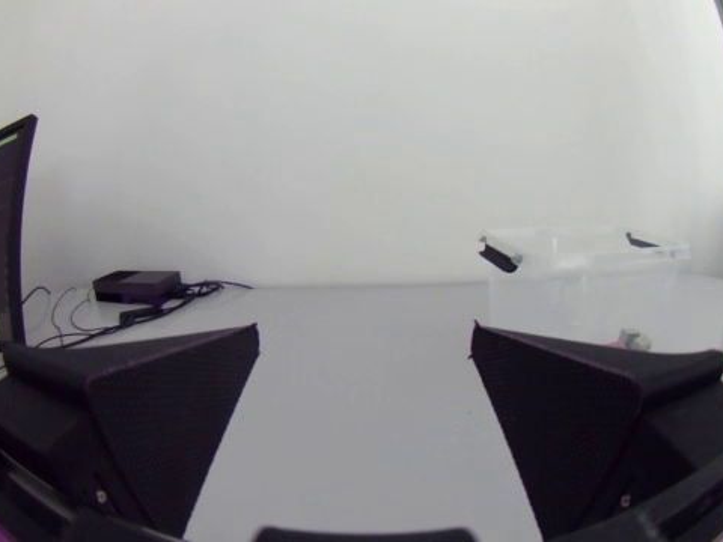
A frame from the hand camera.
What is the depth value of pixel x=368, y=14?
about 63.8 cm
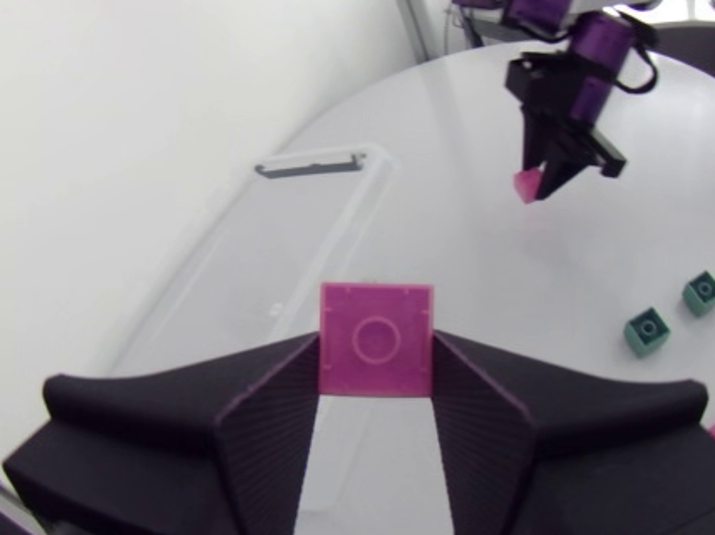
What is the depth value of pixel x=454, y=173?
about 51.2 cm
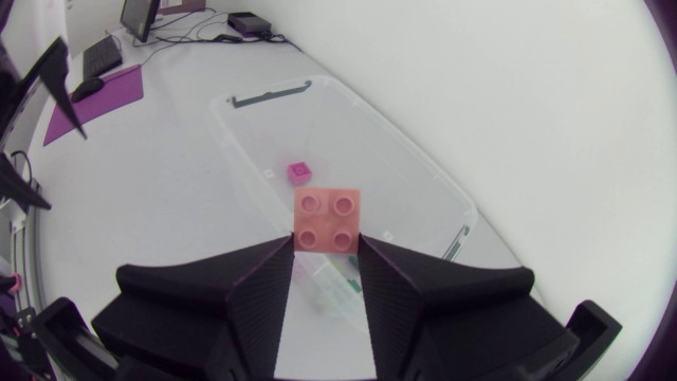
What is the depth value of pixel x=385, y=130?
about 29.3 cm
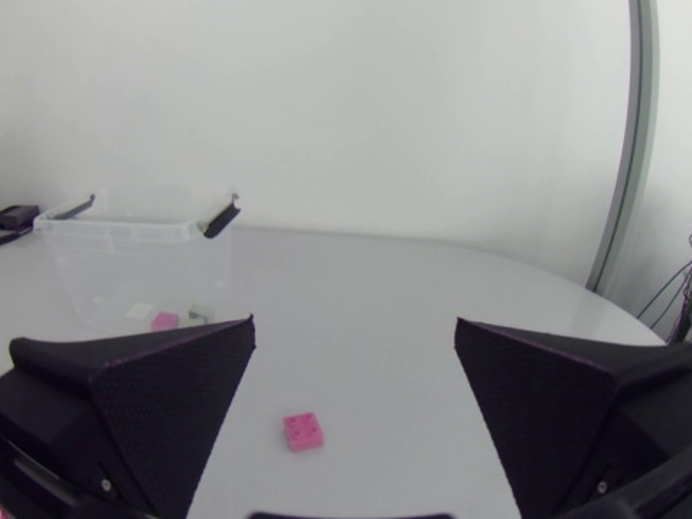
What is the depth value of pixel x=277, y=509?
about 21.4 cm
